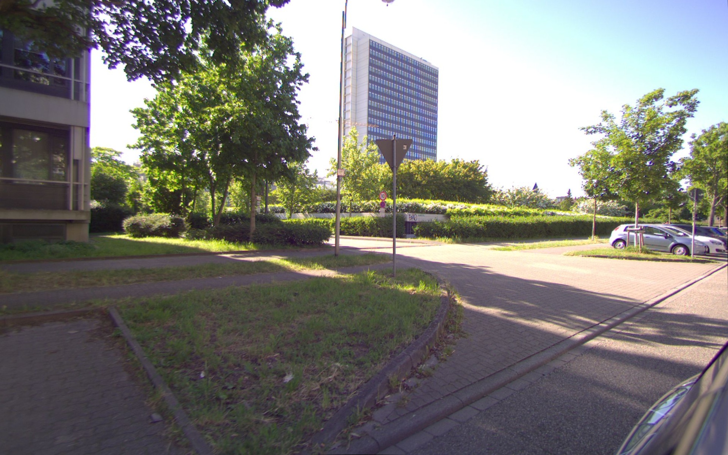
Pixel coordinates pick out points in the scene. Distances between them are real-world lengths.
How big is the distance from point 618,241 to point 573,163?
555 centimetres

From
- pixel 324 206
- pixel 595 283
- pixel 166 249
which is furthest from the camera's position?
pixel 324 206

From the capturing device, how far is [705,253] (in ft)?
63.8

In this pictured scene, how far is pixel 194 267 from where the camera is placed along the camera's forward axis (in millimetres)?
8350

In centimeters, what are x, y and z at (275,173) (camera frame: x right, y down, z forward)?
(-327, -185, 1464)

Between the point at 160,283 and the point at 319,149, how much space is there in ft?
27.1

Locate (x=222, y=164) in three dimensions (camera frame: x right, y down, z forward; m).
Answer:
(-4.91, -2.03, 13.54)

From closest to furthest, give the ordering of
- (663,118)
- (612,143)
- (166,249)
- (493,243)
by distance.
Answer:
(166,249)
(663,118)
(612,143)
(493,243)

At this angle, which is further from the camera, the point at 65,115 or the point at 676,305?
the point at 65,115

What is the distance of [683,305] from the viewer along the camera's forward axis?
24.2ft

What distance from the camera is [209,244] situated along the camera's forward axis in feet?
41.9

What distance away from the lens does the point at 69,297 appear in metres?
5.62

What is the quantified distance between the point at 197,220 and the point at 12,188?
10.1 metres

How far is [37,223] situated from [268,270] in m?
10.8

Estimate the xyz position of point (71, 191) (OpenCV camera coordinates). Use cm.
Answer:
(-1026, -110, 1341)

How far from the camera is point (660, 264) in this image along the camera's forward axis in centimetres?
1417

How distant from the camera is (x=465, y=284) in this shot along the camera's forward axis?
784 cm

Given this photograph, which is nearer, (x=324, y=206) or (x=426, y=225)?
(x=426, y=225)

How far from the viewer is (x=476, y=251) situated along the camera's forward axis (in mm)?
15660

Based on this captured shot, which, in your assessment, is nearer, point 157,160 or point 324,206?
point 157,160

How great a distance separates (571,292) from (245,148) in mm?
13352

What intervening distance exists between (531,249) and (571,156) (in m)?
4.87

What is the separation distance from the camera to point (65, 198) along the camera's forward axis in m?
14.3
